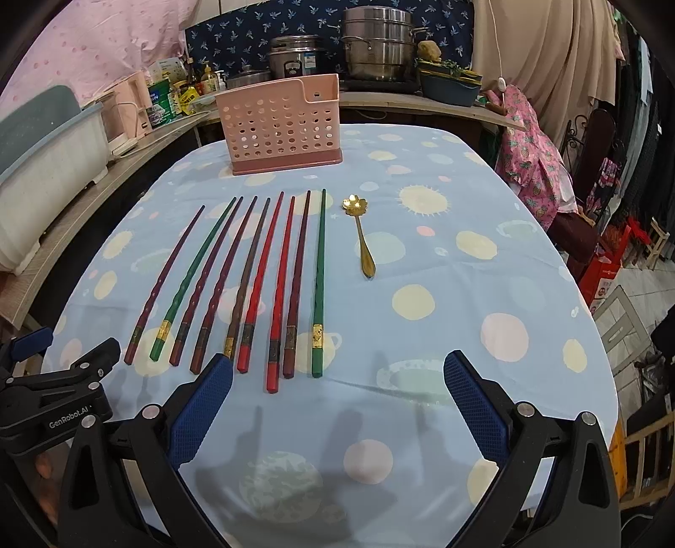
**How far would I have to move to get from the chopsticks at (258, 280) to the pink basket at (282, 127) in a straight line? I need it in cm.**
25.2

**Work out how far the pink basket at (282, 127) is from the camera's viewpoint. I need it in cm.**
33.2

**Need to know the nearer one: pixel (249, 398) or the chopsticks at (258, 280).**
pixel (249, 398)

**What distance separates pixel (406, 299) from the camera? I need it in cm.**
21.1

**From where the camera stands, is pixel (392, 351) or pixel (492, 283) closer?**
pixel (392, 351)

**For this image, is the camera closer to pixel (296, 208) or not, when compared with pixel (454, 438)?**
no

**the depth at pixel (129, 399)? I need it in cm.**
15.4

